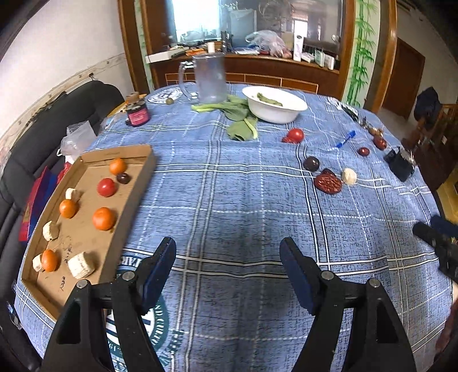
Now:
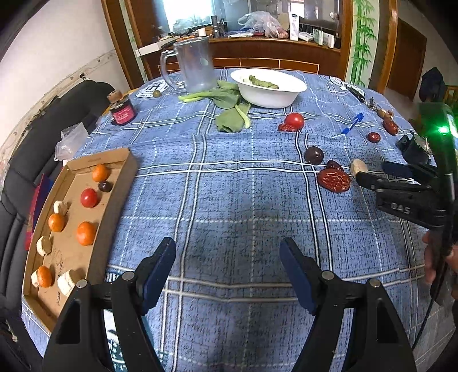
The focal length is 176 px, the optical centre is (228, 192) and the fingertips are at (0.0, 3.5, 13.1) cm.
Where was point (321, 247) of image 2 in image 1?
[318, 235]
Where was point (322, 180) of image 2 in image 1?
[318, 183]
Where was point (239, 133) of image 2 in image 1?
[249, 142]
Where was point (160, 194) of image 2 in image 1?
[179, 187]
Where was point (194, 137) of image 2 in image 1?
[210, 142]
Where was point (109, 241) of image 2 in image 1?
[127, 227]
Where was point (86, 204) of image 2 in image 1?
[103, 192]
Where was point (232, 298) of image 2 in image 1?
[247, 274]
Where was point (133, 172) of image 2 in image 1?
[152, 168]
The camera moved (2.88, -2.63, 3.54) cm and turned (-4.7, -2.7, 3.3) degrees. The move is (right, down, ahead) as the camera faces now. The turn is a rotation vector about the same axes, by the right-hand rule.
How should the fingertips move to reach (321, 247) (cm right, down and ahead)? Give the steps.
Same point in image 1: (318, 235)
Lens distortion: noticeable, but triangulation still works here
With the camera's turn undone = (318, 235) rotated by (4.7, 2.7, -3.3) degrees = (329, 215)
Disparity in y = 215 - 247 = -32 px
Pixels from centre = 215 - 192 = 23 px
Depth = (focal length · move down - pixels from centre · move ahead) / disparity = (176 · (-2.63) - 23 · 3.54) / (-32) = (-462.88 - 81.42) / (-32) = -544.3 / (-32) = 17.0 cm
Right of the camera ≈ 10.4 cm
Down from the camera ≈ 6.2 cm
Offset = (right, down, depth) - fingertips = (10.4, 6.2, 17.0) - (0.0, 3.5, 13.1) = (10.4, 2.7, 3.9) cm
Between the fingers? no
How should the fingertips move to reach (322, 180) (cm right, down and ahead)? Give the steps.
Same point in image 1: (318, 183)
Lens distortion: noticeable, but triangulation still works here
With the camera's turn undone = (318, 183) rotated by (4.7, 2.7, -3.3) degrees = (328, 162)
Disparity in y = 162 - 180 = -18 px
Pixels from centre = 162 - 192 = -30 px
Depth = (focal length · move down - pixels from centre · move ahead) / disparity = (176 · (-2.63) - (-30) · 3.54) / (-18) = (-462.88 - (-106.2)) / (-18) = -356.68 / (-18) = 19.8 cm
Right of the camera ≈ 11.8 cm
Down from the camera ≈ -1.5 cm
Offset = (right, down, depth) - fingertips = (11.8, -1.5, 19.8) - (0.0, 3.5, 13.1) = (11.8, -5.0, 6.7) cm
Between the fingers? no
